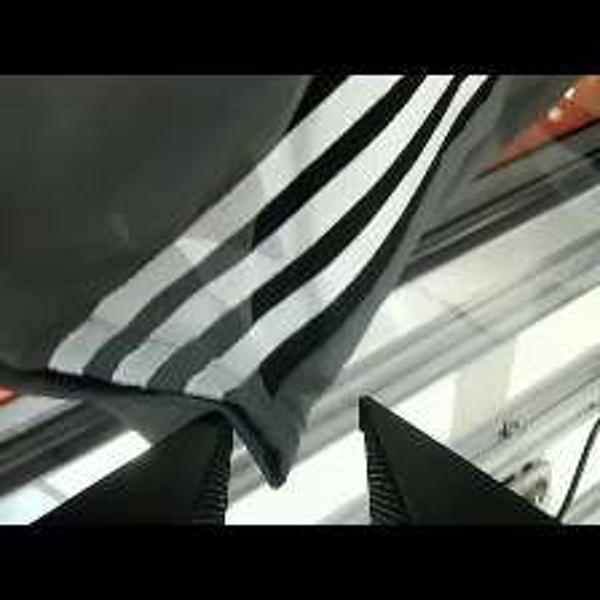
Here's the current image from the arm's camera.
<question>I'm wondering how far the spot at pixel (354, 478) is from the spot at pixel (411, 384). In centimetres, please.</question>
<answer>Approximately 5.1cm.</answer>
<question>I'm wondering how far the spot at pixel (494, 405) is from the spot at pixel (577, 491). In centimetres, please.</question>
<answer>Approximately 12.7cm.</answer>
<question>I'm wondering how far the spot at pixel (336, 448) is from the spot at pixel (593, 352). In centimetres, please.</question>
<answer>Approximately 16.1cm.</answer>
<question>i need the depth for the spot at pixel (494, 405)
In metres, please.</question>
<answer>Approximately 0.325m.</answer>
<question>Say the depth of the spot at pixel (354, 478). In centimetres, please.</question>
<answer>Approximately 29.7cm.</answer>
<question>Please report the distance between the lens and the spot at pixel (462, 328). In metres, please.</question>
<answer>Approximately 0.289m.</answer>
